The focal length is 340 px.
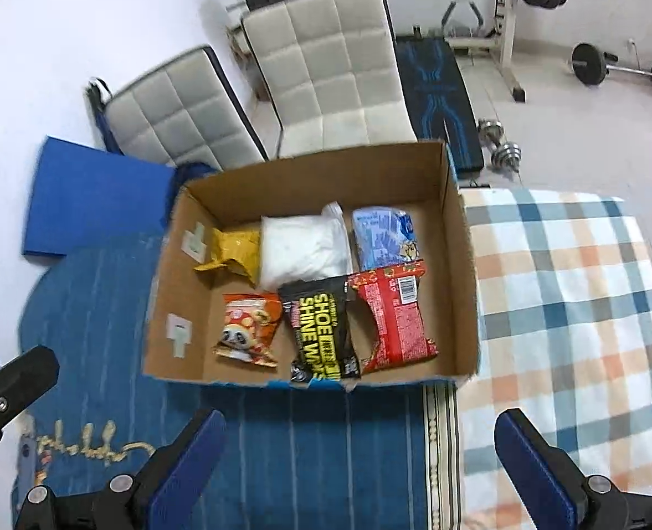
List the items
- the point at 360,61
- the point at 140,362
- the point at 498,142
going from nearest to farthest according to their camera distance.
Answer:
the point at 140,362 → the point at 360,61 → the point at 498,142

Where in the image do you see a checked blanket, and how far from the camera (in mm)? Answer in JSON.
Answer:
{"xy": [566, 299], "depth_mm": 327}

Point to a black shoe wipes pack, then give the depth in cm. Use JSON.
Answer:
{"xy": [319, 335], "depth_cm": 37.1}

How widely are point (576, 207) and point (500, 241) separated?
5.48 inches

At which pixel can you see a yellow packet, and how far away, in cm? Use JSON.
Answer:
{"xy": [234, 255], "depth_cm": 46.2}

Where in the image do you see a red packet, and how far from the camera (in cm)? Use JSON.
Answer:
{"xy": [394, 320], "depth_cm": 34.9}

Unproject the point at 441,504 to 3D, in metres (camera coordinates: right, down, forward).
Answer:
(0.115, 0.241, 0.271)

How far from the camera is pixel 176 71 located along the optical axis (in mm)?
749

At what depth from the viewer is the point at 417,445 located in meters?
0.307

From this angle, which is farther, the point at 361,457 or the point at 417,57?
the point at 417,57

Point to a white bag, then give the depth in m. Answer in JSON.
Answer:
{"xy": [301, 255], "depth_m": 0.410}

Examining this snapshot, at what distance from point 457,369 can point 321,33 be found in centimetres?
93.0

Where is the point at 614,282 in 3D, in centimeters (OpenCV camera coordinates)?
(35.8, 0.8, 31.7)

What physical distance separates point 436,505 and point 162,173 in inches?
39.87

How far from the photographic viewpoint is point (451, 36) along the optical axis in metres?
1.569

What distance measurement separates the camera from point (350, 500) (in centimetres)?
29.6

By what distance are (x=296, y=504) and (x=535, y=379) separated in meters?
0.297

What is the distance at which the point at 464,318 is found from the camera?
295 mm

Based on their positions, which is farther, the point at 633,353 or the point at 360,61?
the point at 360,61

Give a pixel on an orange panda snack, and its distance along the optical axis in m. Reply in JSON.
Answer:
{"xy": [246, 329], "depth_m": 0.392}

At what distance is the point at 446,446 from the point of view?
298 millimetres

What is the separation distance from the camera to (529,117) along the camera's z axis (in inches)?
52.65

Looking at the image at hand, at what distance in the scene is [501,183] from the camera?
3.864ft
